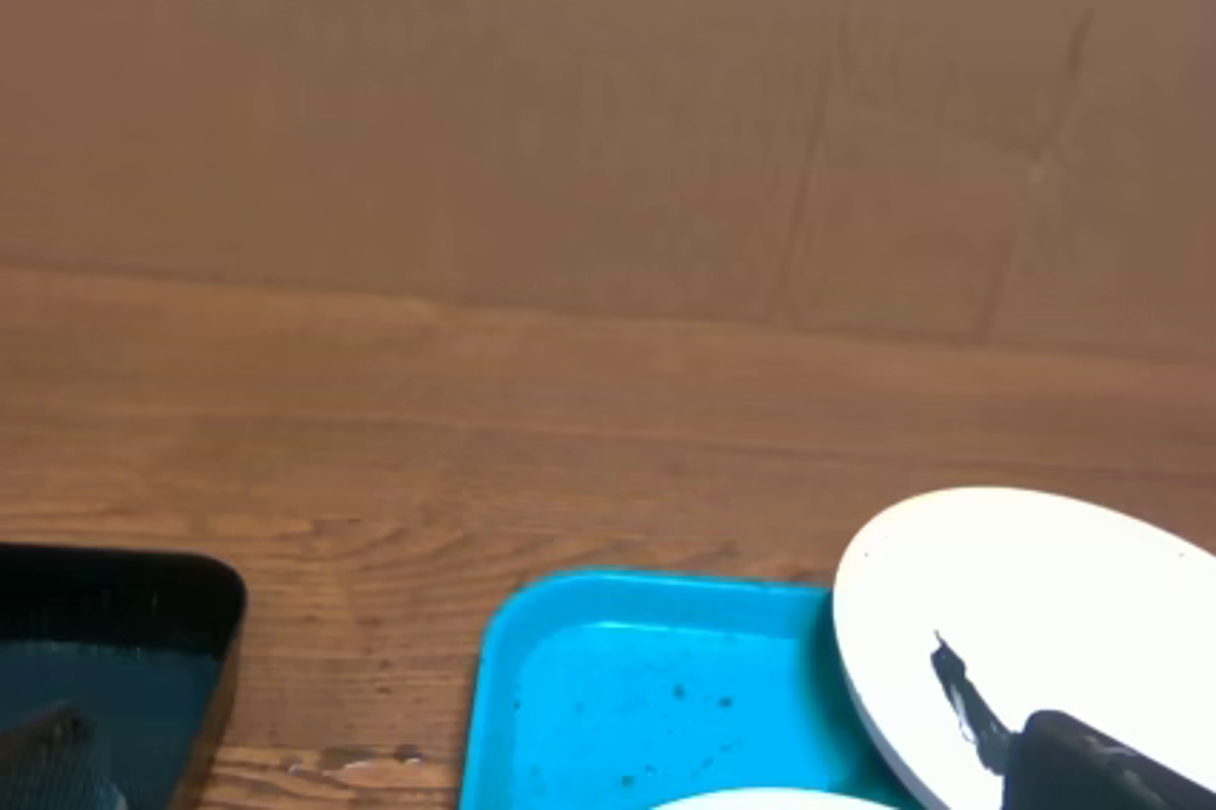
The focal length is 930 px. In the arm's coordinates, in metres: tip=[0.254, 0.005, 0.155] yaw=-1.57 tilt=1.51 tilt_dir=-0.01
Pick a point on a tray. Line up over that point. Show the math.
Tray: pixel (663, 697)
Spot straight below the gripper: below the picture
Error right in the picture ≈ 0.054 m
Error up in the picture ≈ 0.167 m
Picture right, in the arm's axes = (cos(yaw), sin(yaw)) = (cos(-1.57), sin(-1.57)) = (0.001, -1.000)
Picture up, in the arm's axes = (-sin(yaw), cos(yaw)) = (1.000, 0.001)
Move = error right × picture right + error up × picture up = 0.054 × (0.001, -1.000) + 0.167 × (1.000, 0.001) = (0.167, -0.054) m
New position = tip + move = (0.254, 0.005) + (0.167, -0.054) = (0.421, -0.049) m
Distance to move = √(0.167² + (-0.054)²) = 0.176 m
Lined up already (within 0.02 m)? 0.176 ≥ 0.02, so no
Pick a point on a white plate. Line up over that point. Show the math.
White plate: pixel (1103, 623)
Spot straight below the gripper: below the picture
Error right in the picture ≈ 0.227 m
Error up in the picture ≈ 0.205 m
Picture right, in the arm's axes = (cos(yaw), sin(yaw)) = (cos(-1.57), sin(-1.57)) = (0.001, -1.000)
Picture up, in the arm's axes = (-sin(yaw), cos(yaw)) = (1.000, 0.001)
Move = error right × picture right + error up × picture up = 0.227 × (0.001, -1.000) + 0.205 × (1.000, 0.001) = (0.205, -0.227) m
New position = tip + move = (0.254, 0.005) + (0.205, -0.227) = (0.459, -0.222) m
Distance to move = √(0.205² + (-0.227)²) = 0.306 m
Lined up already (within 0.02 m)? 0.306 ≥ 0.02, so no
